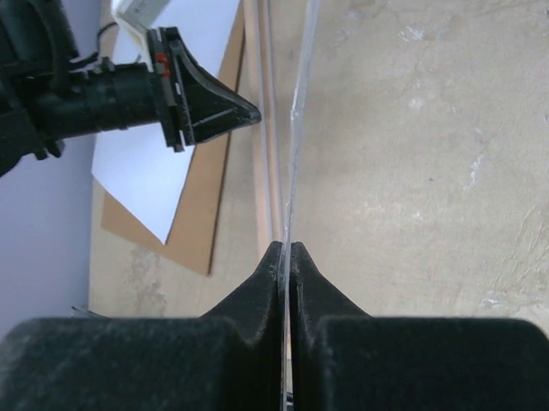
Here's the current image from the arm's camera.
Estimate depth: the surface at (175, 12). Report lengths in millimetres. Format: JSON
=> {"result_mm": 584}
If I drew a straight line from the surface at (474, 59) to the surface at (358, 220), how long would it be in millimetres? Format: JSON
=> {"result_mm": 167}
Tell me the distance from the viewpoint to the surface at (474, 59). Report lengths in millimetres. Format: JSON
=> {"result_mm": 307}
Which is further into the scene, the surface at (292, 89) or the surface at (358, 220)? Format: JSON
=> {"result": "surface at (292, 89)"}
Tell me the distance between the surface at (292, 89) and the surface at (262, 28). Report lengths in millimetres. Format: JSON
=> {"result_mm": 96}
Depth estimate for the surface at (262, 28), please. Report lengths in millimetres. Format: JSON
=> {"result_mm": 467}
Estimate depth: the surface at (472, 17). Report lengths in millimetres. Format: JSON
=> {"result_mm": 310}
